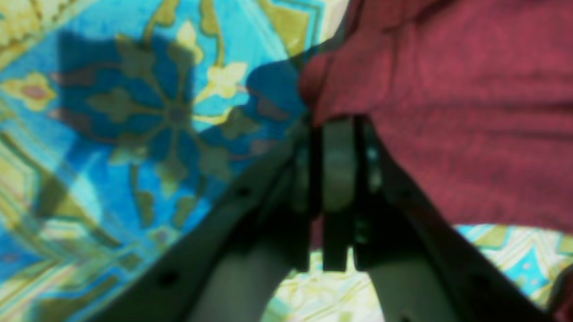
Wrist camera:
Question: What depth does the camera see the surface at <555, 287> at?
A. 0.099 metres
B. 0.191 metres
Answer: B.

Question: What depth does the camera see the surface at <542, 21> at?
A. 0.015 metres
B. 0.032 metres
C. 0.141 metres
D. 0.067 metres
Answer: C.

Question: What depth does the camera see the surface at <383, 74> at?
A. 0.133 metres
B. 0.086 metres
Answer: A.

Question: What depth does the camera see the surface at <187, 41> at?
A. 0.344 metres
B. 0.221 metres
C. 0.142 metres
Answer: C.

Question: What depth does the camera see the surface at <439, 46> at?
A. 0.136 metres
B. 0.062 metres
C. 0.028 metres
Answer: A.

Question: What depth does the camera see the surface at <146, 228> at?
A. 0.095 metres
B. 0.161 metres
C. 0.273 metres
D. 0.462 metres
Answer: B.

